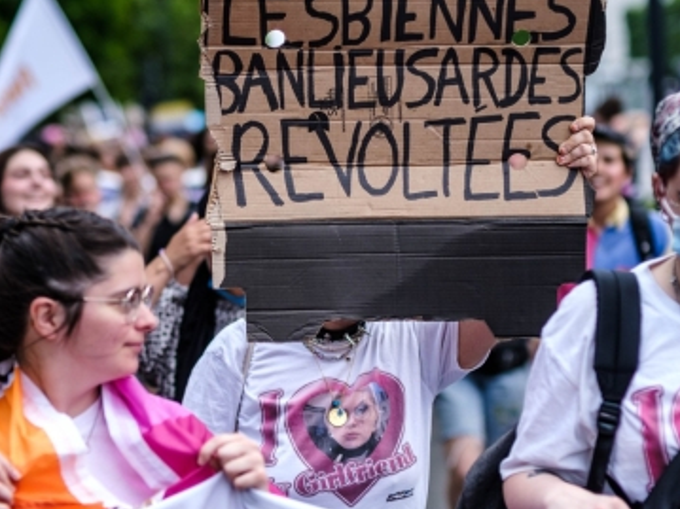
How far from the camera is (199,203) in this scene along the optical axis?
531 centimetres

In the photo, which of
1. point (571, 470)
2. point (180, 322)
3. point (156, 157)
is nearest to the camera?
point (571, 470)

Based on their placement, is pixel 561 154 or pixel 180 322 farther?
pixel 180 322

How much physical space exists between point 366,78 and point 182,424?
875mm

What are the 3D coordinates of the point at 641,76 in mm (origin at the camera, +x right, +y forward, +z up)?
(6158, 30731, 3639)

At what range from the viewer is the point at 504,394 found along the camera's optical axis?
250 inches

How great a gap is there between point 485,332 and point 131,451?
3.02 ft

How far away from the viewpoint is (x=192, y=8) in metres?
57.0

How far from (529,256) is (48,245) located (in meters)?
1.03

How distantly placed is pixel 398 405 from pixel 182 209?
6.02 metres

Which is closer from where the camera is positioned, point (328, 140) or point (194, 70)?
point (328, 140)

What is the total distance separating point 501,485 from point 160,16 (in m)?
54.8

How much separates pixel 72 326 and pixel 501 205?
0.96 m

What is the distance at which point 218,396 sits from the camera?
3672mm

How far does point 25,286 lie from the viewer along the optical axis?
302 cm

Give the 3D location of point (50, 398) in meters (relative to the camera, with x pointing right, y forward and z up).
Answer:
(-0.59, 3.02, -0.29)

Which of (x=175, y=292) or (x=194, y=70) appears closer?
(x=175, y=292)

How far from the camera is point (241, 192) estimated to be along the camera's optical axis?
129 inches

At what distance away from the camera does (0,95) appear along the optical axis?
1040 centimetres

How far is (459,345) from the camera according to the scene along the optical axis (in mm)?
3572

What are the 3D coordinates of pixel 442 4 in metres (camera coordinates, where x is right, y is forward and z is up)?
(0.22, 3.25, 0.54)

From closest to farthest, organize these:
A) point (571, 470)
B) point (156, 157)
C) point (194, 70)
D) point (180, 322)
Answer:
point (571, 470) → point (180, 322) → point (156, 157) → point (194, 70)

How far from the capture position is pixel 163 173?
10248mm
